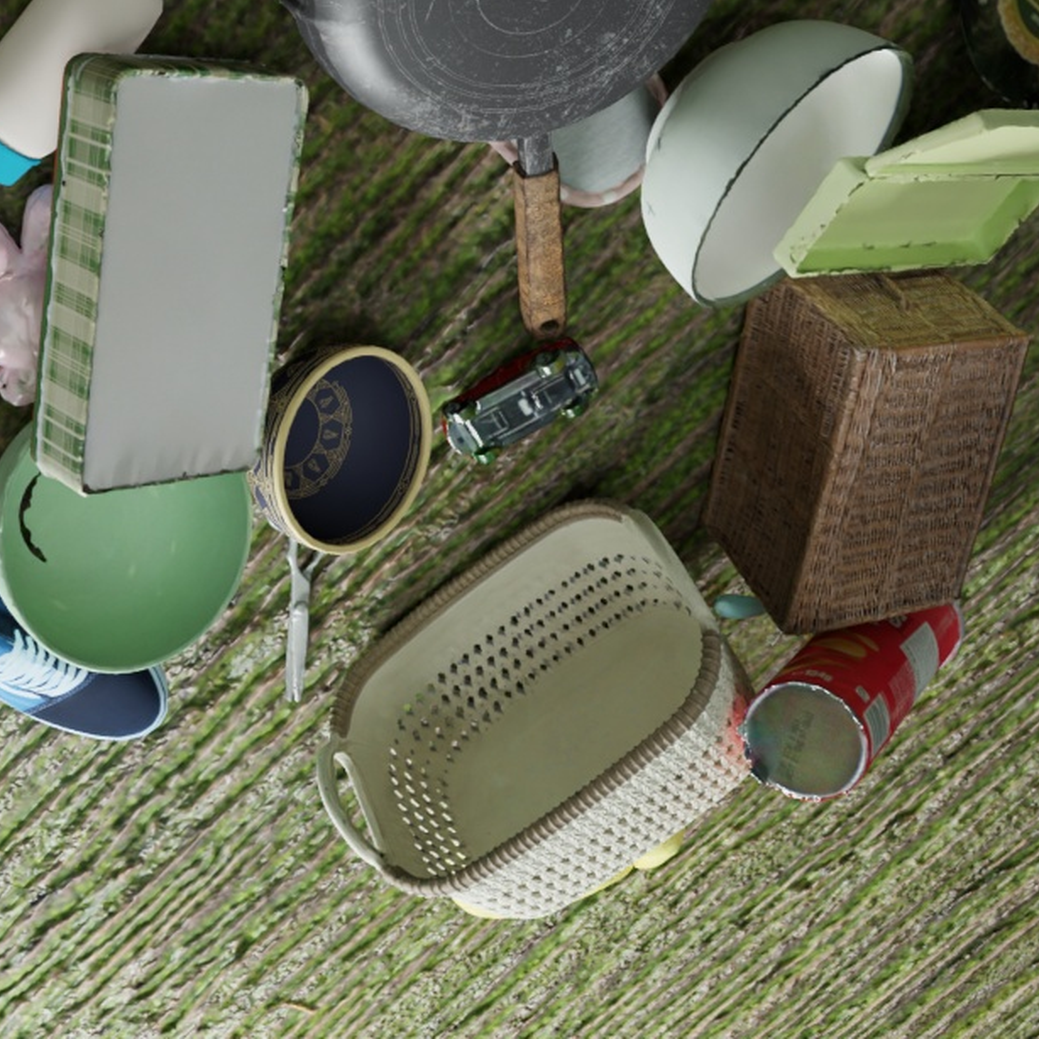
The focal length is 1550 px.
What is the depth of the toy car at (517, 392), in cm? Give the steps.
Edge pixels: (445, 437), (590, 361)
Real size ≈ 9.2 cm
Size in pixels = √((590 - 445)² + (437 - 361)²) = 164 px
Distance = focal length × real size / size in pixels = 1550 × 9.2 / 164 = 87.0 cm
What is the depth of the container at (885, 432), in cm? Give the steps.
Edge pixels: (864, 274), (864, 622)
Real size ≈ 19.8 cm
Size in pixels = 622 - 274 = 348 px
Distance = focal length × real size / size in pixels = 1550 × 19.8 / 348 = 88.2 cm
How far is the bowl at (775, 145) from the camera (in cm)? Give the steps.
Edge pixels: (892, 43), (686, 294)
Real size ≈ 16.4 cm
Size in pixels = √((892 - 686)² + (294 - 43)²) = 325 px
Distance = focal length × real size / size in pixels = 1550 × 16.4 / 325 = 78.2 cm
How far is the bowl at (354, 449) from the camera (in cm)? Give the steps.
Edge pixels: (346, 346), (344, 554)
Real size ≈ 11.2 cm
Size in pixels = √((346 - 344)² + (554 - 346)²) = 208 px
Distance = focal length × real size / size in pixels = 1550 × 11.2 / 208 = 83.5 cm
